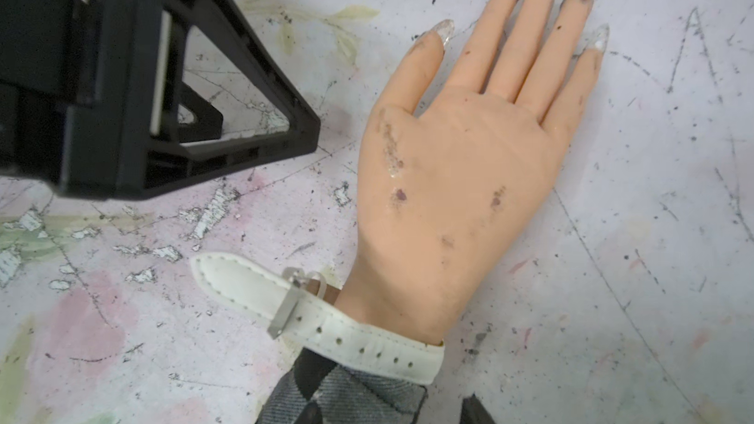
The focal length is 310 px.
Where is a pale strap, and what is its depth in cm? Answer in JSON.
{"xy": [368, 348], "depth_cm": 10.0}
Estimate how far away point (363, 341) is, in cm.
9.9
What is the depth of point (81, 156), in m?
0.070
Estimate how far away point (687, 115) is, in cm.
15.6
